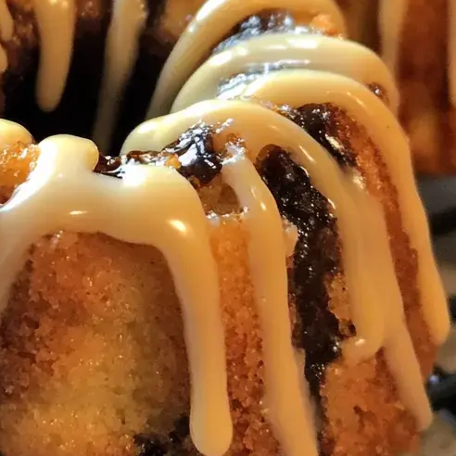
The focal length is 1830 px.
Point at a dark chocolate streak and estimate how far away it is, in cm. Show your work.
Position in the image: (307, 260)
Edge pixels: (312, 120), (318, 399)
Size in pixels = √((318 − 312)² + (399 − 120)²) = 279 px
Actual size ≈ 4.3 cm
Depth = focal length × actual size / size in pixels = 1830 × 4.3 / 279 = 28.2 cm
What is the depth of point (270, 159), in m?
0.286
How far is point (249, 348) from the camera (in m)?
0.279
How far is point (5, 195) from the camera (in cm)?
27.6
